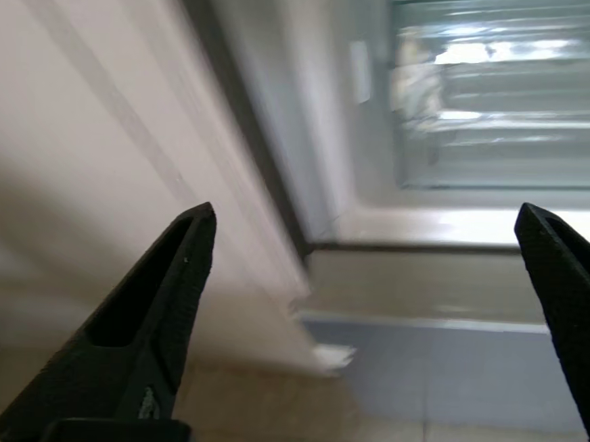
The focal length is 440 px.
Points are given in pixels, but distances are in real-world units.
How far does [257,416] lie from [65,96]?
0.915 m

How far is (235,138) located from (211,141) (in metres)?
0.020

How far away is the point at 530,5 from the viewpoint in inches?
11.13

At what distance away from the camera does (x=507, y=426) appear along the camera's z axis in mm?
884

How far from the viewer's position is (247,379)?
1.105 m

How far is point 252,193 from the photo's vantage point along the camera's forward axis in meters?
0.409

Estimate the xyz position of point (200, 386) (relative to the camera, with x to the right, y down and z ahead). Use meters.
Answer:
(-0.236, 0.419, 1.122)

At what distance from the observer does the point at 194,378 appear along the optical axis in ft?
3.699

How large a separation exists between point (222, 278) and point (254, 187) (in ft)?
0.742

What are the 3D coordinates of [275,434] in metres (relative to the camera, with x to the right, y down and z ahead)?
(-0.044, 0.501, 1.021)

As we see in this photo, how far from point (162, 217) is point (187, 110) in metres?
0.169

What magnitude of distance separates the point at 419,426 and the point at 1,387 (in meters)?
1.092

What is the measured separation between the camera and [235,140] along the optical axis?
35.0 centimetres

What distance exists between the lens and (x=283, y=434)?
3.335ft

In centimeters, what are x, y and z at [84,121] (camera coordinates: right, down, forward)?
(-16.2, -7.6, 35.4)

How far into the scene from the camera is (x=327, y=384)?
3.455 ft

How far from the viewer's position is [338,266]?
39.4 cm

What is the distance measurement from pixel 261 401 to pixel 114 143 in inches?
33.79
